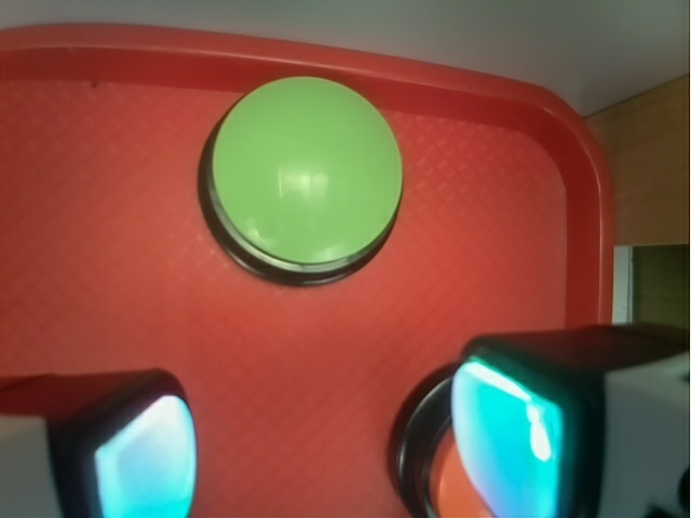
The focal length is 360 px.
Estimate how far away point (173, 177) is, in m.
0.149
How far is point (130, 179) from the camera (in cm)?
14.6
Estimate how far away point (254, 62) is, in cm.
14.4
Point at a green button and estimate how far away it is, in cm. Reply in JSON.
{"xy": [306, 182], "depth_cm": 12.6}
